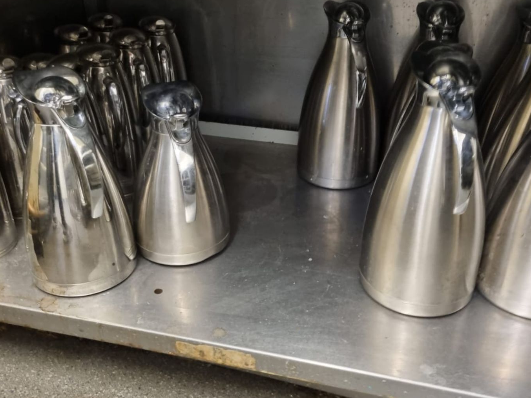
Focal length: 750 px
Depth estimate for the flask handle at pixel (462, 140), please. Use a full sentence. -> The flask handle at pixel (462, 140) sits 0.767 metres from the camera.
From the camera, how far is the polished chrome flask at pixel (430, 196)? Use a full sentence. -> The distance between the lens and the polished chrome flask at pixel (430, 196) is 0.791 metres.
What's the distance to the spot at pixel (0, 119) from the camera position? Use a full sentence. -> In camera coordinates, the spot at pixel (0, 119) has a depth of 0.992 metres.
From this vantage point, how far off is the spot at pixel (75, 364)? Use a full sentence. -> The spot at pixel (75, 364) is at a depth of 0.980 metres.
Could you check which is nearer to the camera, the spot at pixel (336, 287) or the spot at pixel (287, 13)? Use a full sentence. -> Between the spot at pixel (336, 287) and the spot at pixel (287, 13), the one more in the foreground is the spot at pixel (336, 287).
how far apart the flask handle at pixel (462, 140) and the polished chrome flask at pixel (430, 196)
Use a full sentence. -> The estimated distance from the polished chrome flask at pixel (430, 196) to the flask handle at pixel (462, 140) is 0.068 metres.
